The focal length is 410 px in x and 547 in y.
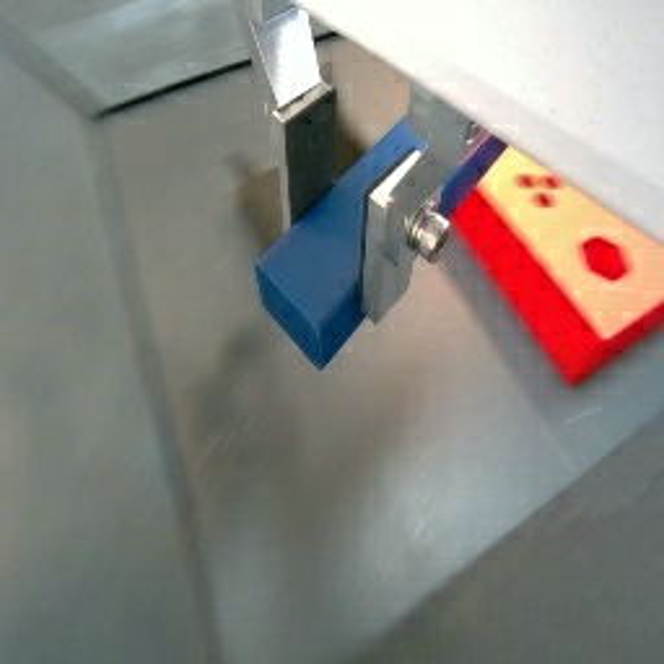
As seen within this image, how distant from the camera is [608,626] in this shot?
0.184 meters

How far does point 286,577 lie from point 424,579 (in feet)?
0.283

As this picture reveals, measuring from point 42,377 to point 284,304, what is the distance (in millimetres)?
203

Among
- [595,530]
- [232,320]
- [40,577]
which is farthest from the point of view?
[232,320]

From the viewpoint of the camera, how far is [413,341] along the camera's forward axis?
13.02 inches

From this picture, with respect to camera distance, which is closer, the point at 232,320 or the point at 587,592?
the point at 587,592

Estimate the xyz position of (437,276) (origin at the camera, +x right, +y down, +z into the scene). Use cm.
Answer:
(10.0, -3.7, 36.0)

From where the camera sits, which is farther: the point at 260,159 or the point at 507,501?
the point at 260,159

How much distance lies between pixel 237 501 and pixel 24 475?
122mm

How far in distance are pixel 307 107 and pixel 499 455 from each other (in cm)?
23.7

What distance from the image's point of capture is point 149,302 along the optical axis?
35.5 cm

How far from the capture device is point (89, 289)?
32.0 centimetres

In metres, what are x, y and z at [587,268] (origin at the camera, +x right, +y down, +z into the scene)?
(0.195, -0.035, 0.297)

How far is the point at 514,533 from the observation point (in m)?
0.256

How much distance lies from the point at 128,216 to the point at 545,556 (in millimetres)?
410

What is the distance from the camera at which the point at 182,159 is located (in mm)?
440

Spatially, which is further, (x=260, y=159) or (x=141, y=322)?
(x=260, y=159)

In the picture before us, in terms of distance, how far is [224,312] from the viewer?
0.347m

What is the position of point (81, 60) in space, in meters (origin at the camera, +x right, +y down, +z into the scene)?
(-0.281, -0.235, 0.464)

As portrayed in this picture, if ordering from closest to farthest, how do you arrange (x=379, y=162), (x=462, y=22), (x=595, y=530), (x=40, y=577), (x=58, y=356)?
1. (x=462, y=22)
2. (x=379, y=162)
3. (x=40, y=577)
4. (x=595, y=530)
5. (x=58, y=356)

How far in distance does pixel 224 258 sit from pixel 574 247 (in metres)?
0.291

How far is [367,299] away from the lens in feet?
0.427

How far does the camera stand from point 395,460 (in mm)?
286
